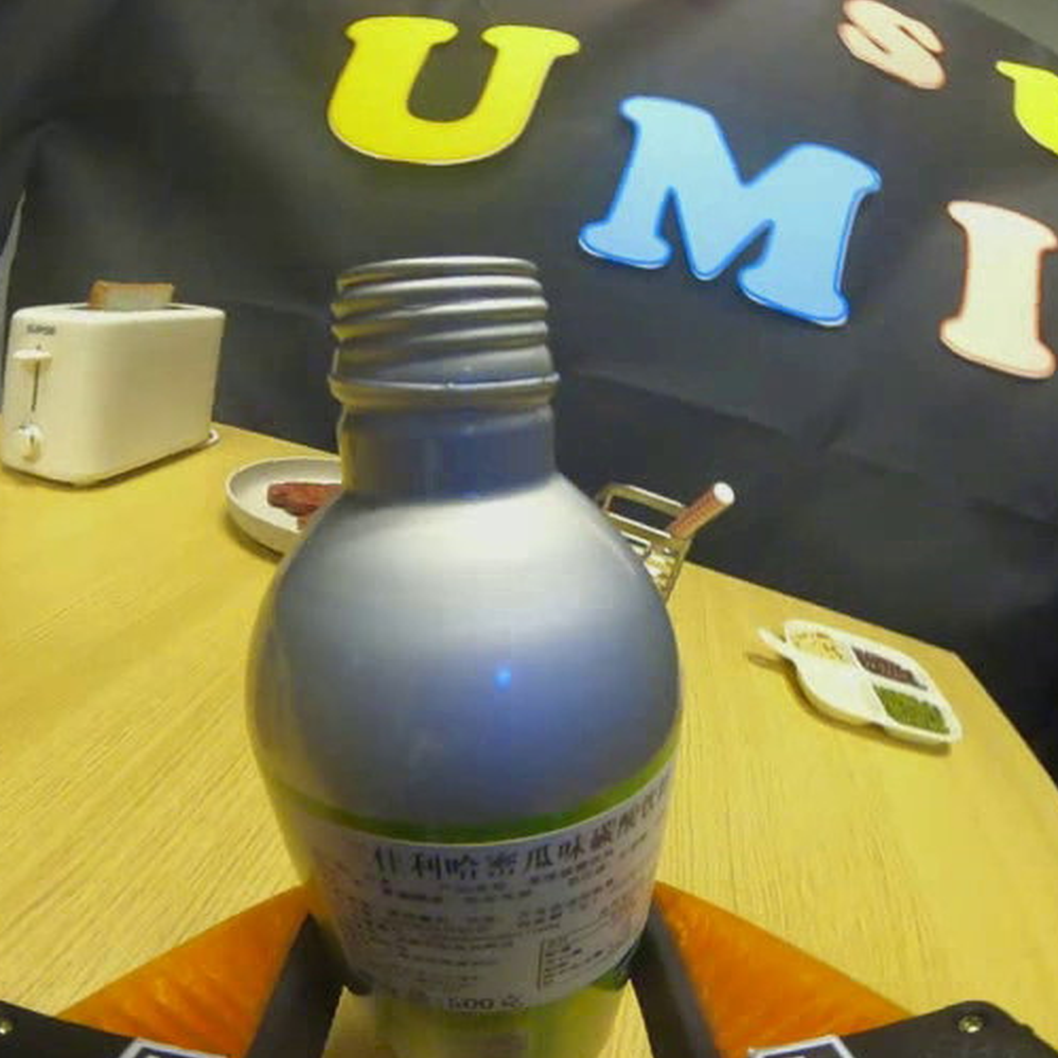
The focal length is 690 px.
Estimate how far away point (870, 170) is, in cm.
54.4
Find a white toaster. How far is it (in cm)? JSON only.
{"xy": [113, 361], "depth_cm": 47.5}
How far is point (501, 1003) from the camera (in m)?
0.098
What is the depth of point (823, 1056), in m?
0.066
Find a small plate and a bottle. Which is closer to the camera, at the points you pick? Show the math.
Small plate: at (274, 531), depth ≈ 46.0 cm
Bottle: at (463, 641), depth ≈ 7.5 cm
Depths: 7.5 < 46.0
Closer: bottle
